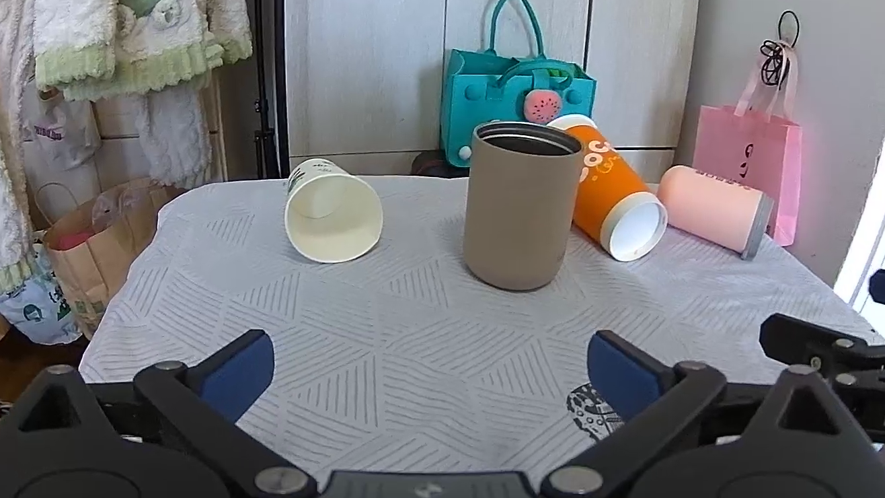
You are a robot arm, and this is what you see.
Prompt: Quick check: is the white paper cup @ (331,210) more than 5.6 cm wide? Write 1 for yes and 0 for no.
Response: 1

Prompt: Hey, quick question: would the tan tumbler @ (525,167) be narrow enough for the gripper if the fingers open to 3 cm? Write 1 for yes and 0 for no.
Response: 0

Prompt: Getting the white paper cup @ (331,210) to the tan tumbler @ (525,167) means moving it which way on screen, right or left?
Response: right

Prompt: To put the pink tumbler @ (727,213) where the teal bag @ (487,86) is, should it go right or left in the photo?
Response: left

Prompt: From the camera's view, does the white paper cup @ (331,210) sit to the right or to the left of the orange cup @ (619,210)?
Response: left

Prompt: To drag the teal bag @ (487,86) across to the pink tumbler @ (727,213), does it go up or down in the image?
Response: down

